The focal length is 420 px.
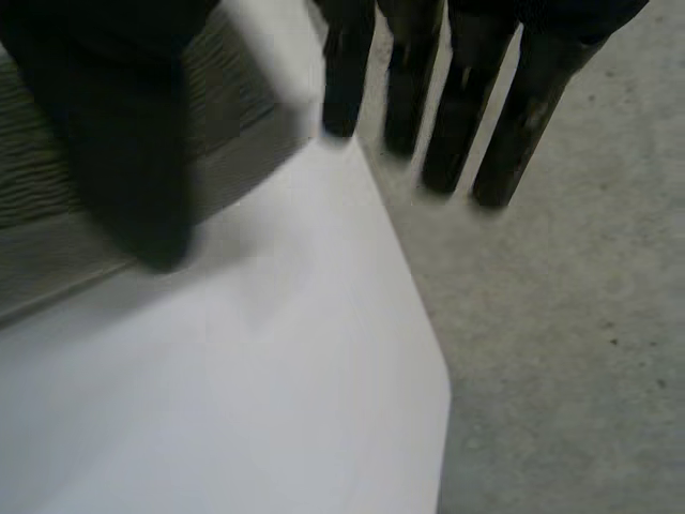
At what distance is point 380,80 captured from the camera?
537 mm

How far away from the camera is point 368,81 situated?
0.543m
